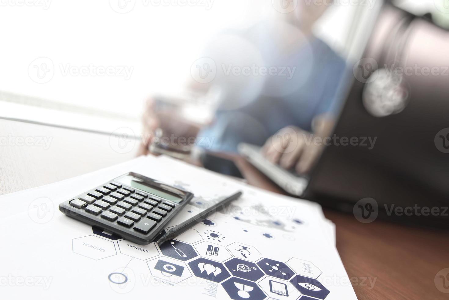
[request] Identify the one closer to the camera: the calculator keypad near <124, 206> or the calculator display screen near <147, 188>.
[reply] That would be the calculator keypad.
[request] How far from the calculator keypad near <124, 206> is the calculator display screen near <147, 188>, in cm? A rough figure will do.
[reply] Estimated: 5 cm.
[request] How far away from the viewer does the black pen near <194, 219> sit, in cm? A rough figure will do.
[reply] Estimated at 37 cm.
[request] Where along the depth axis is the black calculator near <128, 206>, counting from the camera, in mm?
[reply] Around 338 mm.
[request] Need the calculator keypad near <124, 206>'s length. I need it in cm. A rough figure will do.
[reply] Around 10 cm long.
